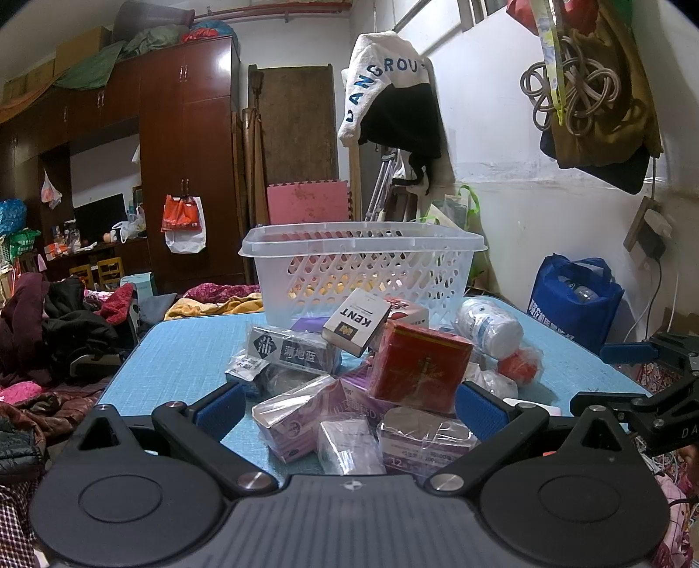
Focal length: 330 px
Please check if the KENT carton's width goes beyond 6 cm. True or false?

False

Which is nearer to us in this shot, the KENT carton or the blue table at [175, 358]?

The KENT carton is closer.

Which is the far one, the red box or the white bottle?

Farther: the white bottle

